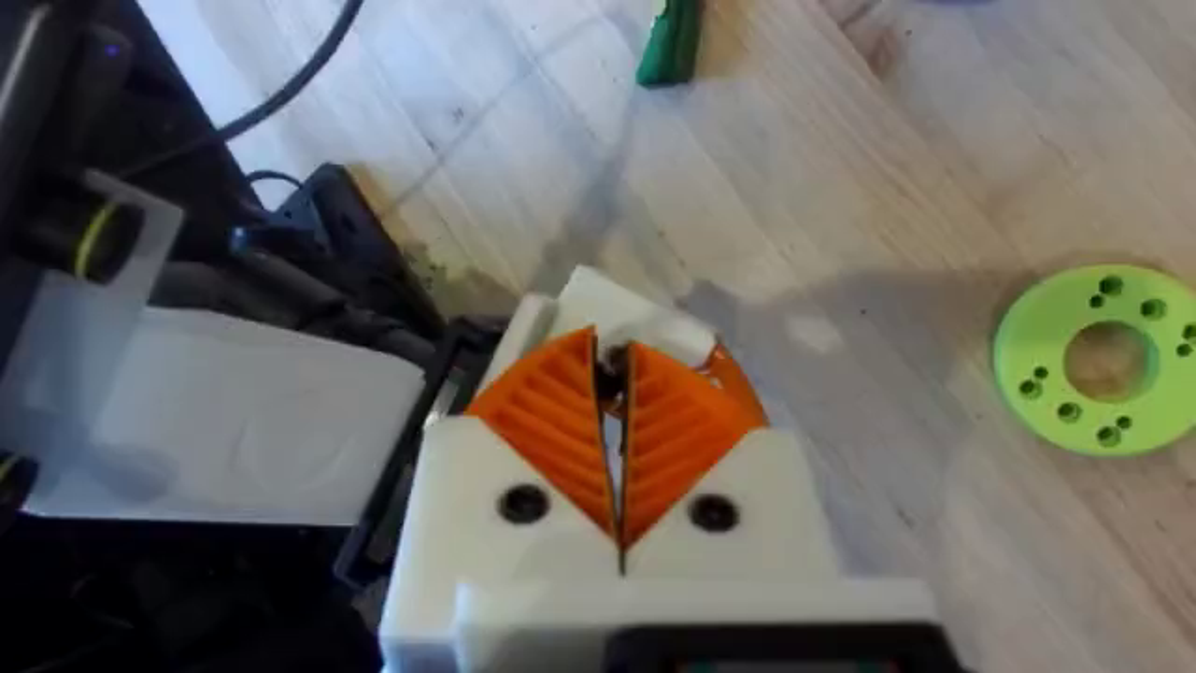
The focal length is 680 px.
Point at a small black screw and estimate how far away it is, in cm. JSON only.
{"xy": [526, 498], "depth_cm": 13.9}
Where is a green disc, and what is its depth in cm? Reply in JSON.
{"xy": [1094, 296], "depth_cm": 31.4}
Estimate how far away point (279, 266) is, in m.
0.276
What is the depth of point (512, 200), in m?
0.421
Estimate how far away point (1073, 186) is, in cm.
33.0
